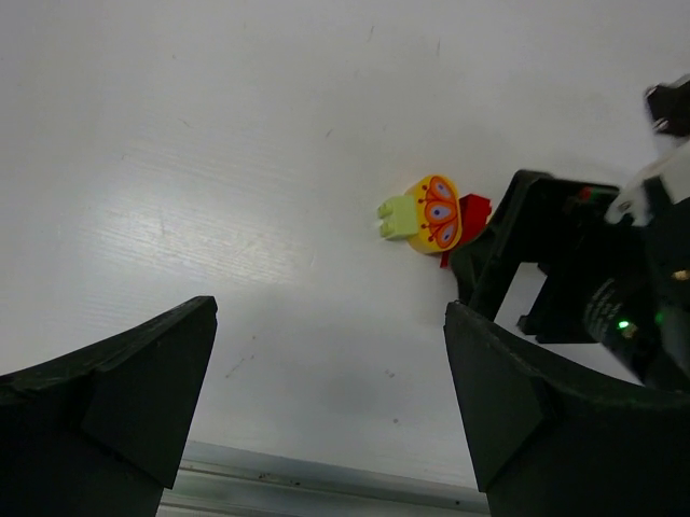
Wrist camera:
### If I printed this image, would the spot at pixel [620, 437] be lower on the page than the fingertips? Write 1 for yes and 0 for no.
1

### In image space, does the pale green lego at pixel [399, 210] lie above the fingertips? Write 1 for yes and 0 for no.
1

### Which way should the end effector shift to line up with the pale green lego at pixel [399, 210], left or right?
right

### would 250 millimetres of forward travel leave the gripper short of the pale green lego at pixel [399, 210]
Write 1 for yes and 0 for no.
0

